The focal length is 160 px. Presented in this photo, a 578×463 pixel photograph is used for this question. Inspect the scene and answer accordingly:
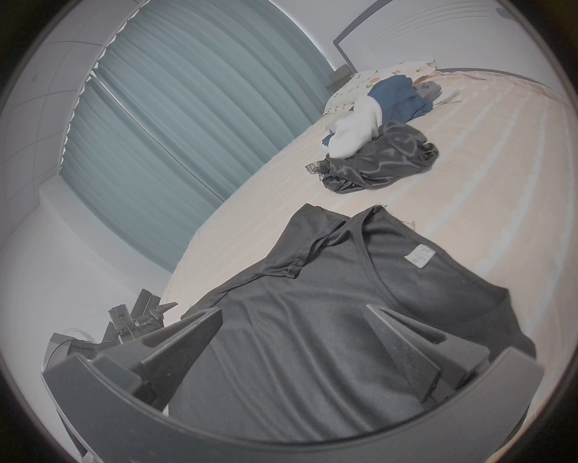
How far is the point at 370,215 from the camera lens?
0.684ft

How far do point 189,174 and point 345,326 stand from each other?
179.2 centimetres

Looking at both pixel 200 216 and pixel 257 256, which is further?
pixel 200 216

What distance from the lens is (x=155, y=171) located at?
1290 millimetres

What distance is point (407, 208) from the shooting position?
187 mm

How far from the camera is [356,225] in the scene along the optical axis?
20.3cm

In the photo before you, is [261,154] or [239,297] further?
[261,154]

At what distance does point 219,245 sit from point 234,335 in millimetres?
435

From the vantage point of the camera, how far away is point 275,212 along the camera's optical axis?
45.0 cm

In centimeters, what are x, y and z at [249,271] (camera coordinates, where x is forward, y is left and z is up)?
(33.4, 8.8, -8.8)

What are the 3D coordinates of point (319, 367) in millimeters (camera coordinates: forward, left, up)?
(133, -33, -146)

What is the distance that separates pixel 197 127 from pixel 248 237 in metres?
1.40

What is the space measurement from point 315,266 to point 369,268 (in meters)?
0.08

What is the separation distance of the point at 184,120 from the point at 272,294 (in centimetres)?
169.7

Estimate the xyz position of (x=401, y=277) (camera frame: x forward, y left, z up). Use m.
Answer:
(0.143, -0.121, -0.049)

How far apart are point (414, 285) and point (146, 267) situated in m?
2.85

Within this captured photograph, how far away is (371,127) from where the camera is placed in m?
0.25

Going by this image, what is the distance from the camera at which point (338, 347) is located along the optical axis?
139mm

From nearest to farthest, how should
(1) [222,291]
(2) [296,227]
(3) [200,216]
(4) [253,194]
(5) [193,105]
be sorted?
(2) [296,227] → (1) [222,291] → (4) [253,194] → (5) [193,105] → (3) [200,216]

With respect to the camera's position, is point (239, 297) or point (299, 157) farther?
point (299, 157)

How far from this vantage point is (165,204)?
151.3 centimetres

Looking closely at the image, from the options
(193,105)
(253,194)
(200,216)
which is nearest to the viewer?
(253,194)

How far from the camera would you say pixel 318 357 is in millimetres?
142
